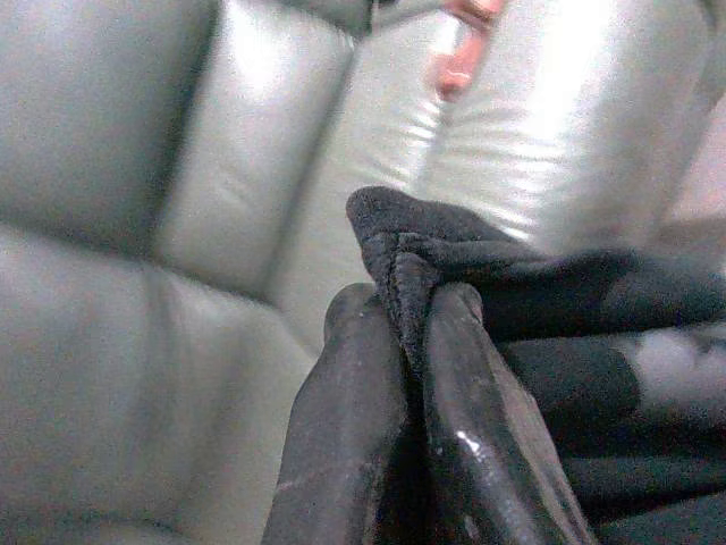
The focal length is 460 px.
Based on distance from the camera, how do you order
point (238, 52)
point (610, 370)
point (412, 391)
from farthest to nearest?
point (238, 52) → point (610, 370) → point (412, 391)

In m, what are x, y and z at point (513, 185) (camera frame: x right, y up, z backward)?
(0.141, 0.082, -0.447)

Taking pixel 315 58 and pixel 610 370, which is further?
pixel 315 58

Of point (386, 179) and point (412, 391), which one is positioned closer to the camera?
point (412, 391)

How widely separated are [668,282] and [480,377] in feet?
0.24

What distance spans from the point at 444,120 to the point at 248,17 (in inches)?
17.57

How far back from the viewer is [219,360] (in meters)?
0.85

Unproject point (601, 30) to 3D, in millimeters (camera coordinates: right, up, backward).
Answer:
(211, 216, -415)

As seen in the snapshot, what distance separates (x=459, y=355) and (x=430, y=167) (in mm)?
529

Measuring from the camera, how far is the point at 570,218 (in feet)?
1.41

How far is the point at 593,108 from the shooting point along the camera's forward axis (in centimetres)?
41.9

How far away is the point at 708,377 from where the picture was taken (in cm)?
9.9

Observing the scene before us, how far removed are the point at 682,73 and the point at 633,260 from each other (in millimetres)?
453

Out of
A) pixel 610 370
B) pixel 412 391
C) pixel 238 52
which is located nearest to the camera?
pixel 412 391

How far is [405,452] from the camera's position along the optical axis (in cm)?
5.7

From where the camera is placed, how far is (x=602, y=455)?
9.8 cm

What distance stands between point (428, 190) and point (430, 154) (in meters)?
0.06

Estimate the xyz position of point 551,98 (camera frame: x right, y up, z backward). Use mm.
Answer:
(172, 161, -430)

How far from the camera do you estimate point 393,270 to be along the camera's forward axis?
75 millimetres

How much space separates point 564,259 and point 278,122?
75.3 centimetres

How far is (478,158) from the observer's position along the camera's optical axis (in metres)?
0.48

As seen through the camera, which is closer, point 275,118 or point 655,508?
point 655,508

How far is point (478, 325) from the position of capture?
7.1 centimetres
